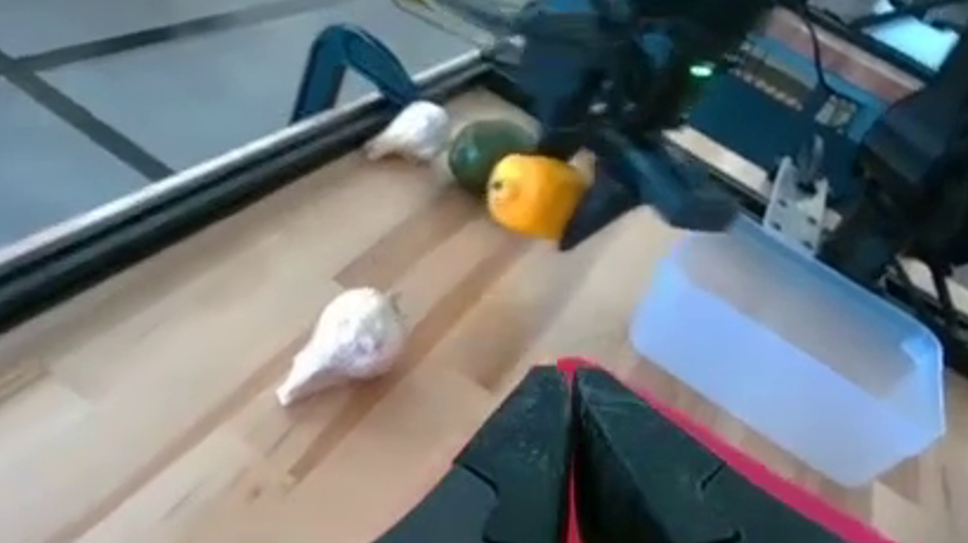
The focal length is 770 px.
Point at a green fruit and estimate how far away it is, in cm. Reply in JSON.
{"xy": [492, 138], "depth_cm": 54.5}
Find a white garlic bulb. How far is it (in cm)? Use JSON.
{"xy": [414, 138], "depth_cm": 54.4}
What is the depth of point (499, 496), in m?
0.066
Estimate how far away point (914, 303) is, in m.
0.652
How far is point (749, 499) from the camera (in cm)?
6.6
